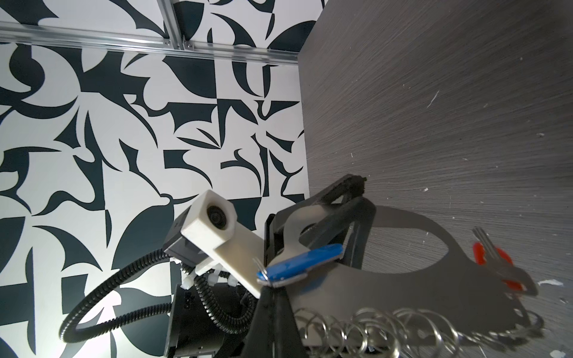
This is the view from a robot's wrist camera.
Operator: What's the length of the vector from the spot at pixel <399, 171> to the spot at pixel <506, 29>?
A. 495 millimetres B. 111 millimetres C. 182 millimetres D. 300 millimetres
Robot: C.
Operator: If I drew a straight line from the spot at pixel <416, 170> to the spot at pixel <186, 251>, how long would it be?
A. 1513 millimetres B. 703 millimetres C. 326 millimetres
Robot: C.
Operator: Depth ordering question: the spot at pixel <134, 158> in front of the spot at pixel <506, 29> relative to the camera?
A. No B. Yes
Robot: A.
Operator: How far from the camera would you say the spot at pixel <224, 141> is?
A. 2232 millimetres B. 1244 millimetres C. 693 millimetres
Robot: C.
Operator: how far the spot at pixel <134, 158> from the spot at pixel <224, 141>
A. 58 millimetres B. 127 millimetres C. 277 millimetres
Robot: C.
Operator: Camera distance of the spot at pixel <416, 170>?
A. 99 millimetres B. 529 millimetres C. 303 millimetres D. 173 millimetres
Robot: C.
